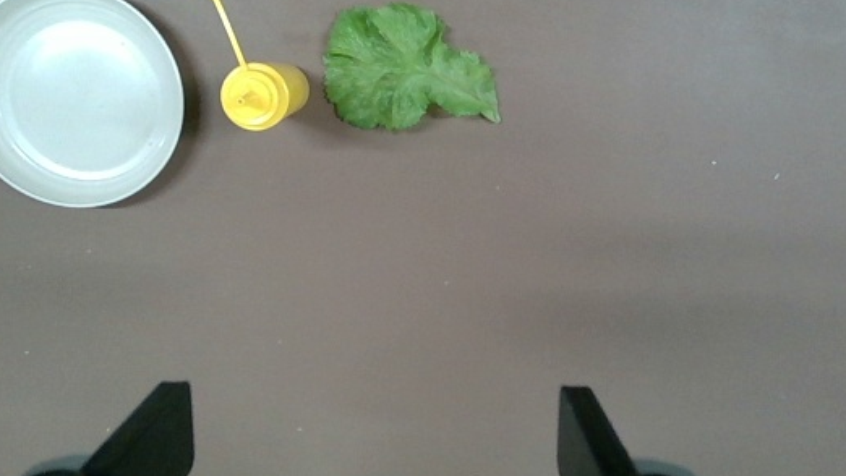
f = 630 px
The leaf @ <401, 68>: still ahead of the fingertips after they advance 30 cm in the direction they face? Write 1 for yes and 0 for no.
1
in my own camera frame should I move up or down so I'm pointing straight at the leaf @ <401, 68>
Up, as the camera sees it.
